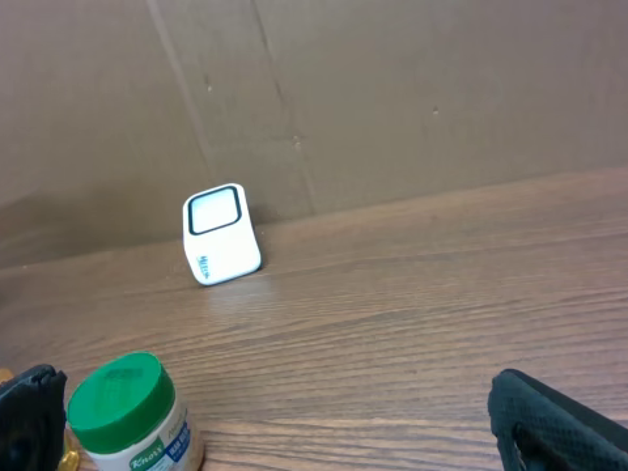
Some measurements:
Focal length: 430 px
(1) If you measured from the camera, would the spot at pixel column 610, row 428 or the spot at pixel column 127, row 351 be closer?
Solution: The spot at pixel column 610, row 428.
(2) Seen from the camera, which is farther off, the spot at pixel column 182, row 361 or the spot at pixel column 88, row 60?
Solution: The spot at pixel column 88, row 60.
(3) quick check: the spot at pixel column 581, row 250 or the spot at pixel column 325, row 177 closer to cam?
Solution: The spot at pixel column 581, row 250.
